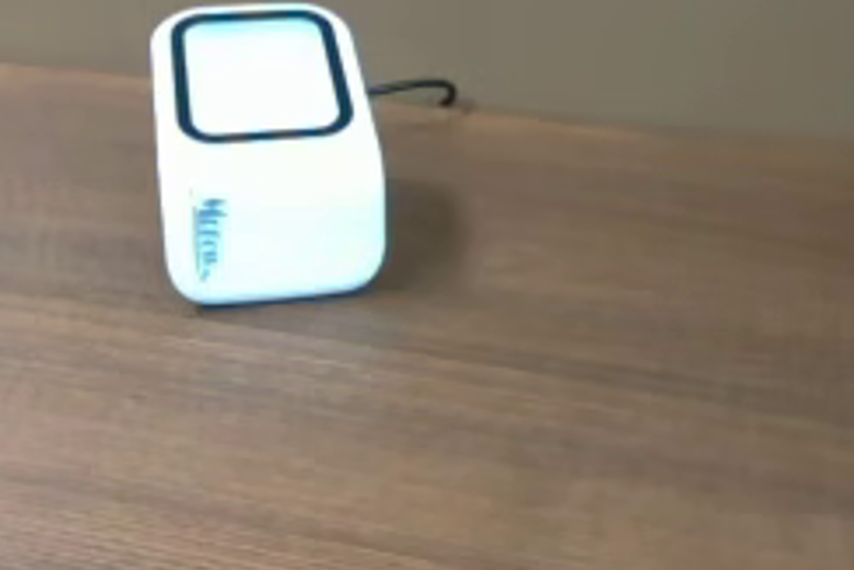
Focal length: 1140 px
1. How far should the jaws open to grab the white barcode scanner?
around 0.090 m
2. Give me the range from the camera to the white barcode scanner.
around 0.465 m
